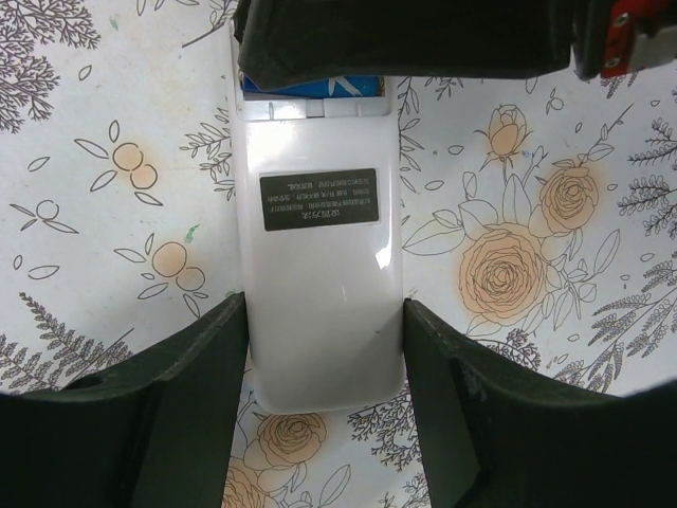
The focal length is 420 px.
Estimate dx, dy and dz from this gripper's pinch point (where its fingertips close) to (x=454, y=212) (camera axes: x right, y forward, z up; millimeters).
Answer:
(49, 11, 36)

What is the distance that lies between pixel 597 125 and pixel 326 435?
16.5 cm

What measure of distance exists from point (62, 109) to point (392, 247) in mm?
115

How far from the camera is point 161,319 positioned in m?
0.147

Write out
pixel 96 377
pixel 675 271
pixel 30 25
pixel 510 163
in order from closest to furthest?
pixel 96 377
pixel 30 25
pixel 510 163
pixel 675 271

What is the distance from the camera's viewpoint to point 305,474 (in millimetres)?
167

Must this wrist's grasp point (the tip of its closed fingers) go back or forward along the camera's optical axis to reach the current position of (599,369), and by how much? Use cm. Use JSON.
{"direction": "forward", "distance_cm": 3.5}

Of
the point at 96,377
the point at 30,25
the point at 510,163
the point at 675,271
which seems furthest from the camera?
the point at 675,271

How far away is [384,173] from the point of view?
0.135 metres

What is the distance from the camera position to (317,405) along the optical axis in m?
0.143

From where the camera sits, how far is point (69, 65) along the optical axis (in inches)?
5.11

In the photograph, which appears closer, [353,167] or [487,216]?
[353,167]

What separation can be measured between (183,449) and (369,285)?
7.7 cm

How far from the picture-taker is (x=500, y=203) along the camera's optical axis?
16.3 cm

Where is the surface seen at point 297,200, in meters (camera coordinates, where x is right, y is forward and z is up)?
(-0.010, 0.131, 0.018)

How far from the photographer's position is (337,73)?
0.334 ft

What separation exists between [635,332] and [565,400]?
16.0 cm

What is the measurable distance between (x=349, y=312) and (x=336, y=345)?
0.040 feet

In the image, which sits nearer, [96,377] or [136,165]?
[96,377]

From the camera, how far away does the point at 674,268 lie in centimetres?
18.2

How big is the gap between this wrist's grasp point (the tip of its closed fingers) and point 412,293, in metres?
0.036

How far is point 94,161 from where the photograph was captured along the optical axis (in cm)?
13.5

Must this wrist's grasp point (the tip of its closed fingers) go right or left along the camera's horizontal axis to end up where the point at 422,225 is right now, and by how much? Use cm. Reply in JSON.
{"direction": "right", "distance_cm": 3.7}

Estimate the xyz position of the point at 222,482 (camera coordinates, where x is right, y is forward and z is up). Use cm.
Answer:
(-2.9, 11.1, -6.1)

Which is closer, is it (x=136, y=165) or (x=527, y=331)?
(x=136, y=165)

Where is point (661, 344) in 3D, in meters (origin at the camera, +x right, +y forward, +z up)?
(0.152, 0.188, -0.040)
